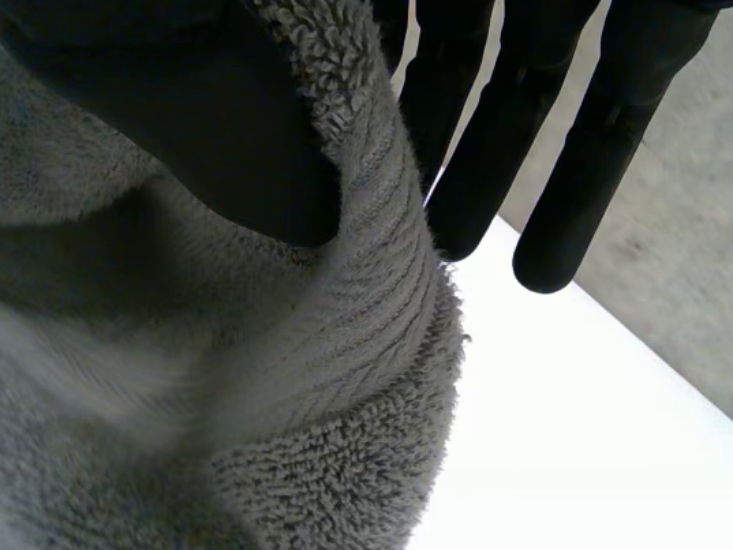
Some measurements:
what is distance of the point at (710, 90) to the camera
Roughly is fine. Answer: Roughly 54 centimetres.
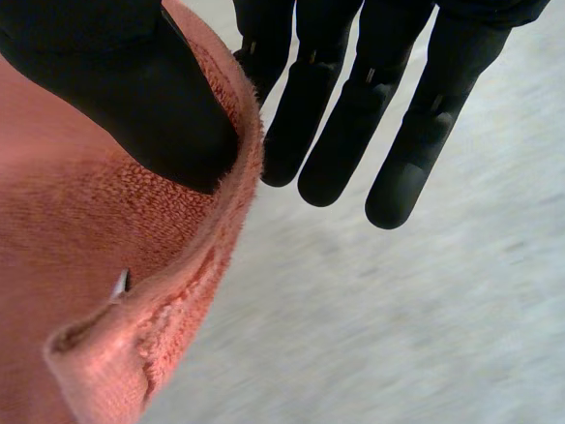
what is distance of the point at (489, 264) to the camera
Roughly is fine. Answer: Roughly 60 centimetres.
